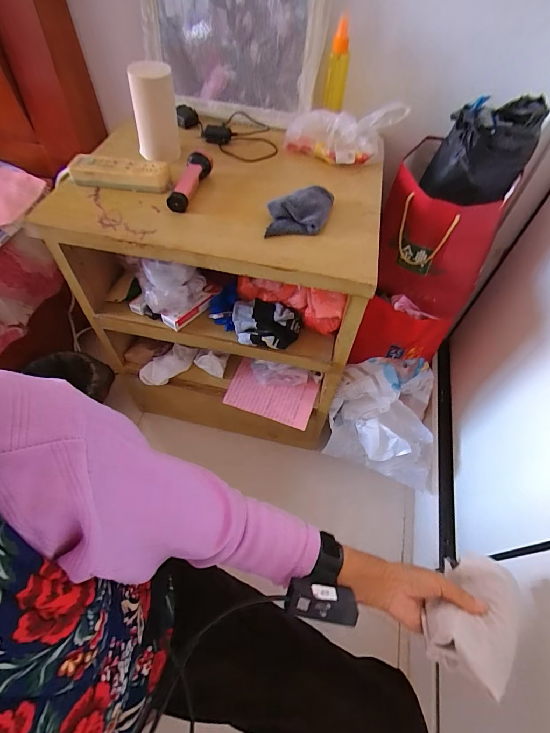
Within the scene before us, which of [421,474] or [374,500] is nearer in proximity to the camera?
[421,474]

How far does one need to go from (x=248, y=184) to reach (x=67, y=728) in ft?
2.314

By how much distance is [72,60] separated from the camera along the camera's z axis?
77.3cm

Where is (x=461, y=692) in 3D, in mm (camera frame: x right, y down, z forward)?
(352, 617, 687)

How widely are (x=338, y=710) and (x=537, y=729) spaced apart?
466mm

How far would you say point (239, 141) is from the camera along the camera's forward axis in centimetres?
74.2

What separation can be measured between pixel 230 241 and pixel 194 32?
0.500m

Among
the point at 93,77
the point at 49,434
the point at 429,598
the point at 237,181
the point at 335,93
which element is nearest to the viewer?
the point at 49,434

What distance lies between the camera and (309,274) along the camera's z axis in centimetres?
52.5

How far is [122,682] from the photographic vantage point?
0.955ft

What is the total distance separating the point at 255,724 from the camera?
1.368 ft

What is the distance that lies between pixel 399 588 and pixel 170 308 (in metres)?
0.589

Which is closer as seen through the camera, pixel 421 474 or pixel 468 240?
pixel 468 240

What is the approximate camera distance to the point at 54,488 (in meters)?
0.165

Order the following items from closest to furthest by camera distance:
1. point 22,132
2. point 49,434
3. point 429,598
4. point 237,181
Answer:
point 49,434, point 429,598, point 237,181, point 22,132

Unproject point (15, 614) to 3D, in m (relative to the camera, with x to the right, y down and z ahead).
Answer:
(-0.116, 0.111, 0.163)

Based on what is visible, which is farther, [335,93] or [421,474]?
[421,474]

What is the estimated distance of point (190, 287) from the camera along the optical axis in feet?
2.382

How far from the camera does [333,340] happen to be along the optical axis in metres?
0.708

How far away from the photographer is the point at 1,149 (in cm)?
90.4

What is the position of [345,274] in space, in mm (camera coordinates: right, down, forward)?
(104, -137, 539)

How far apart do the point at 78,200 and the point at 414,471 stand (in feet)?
2.988

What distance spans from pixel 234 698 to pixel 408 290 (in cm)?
77.2
